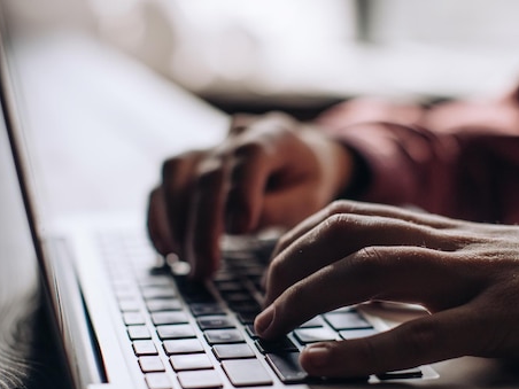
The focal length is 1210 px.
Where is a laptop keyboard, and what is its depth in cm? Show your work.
Location: (211, 321)
Edge pixels: (115, 294), (420, 374)
Apparent size = √((420 − 115)² + (374 − 294)²) = 315 px
Physical size ≈ 11.1 cm
Depth = focal length × physical size ÷ apparent size = 1210 × 11.1 ÷ 315 = 42.6 cm
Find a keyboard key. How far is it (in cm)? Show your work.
Location: (347, 320)
Edge pixels: (325, 318), (371, 325)
Apparent size = √((371 − 325)² + (325 − 318)²) = 47 px
Physical size ≈ 1.7 cm
Depth = focal length × physical size ÷ apparent size = 1210 × 1.7 ÷ 47 = 43.8 cm
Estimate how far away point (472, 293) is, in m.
0.396
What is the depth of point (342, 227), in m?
0.416
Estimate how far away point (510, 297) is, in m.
0.390
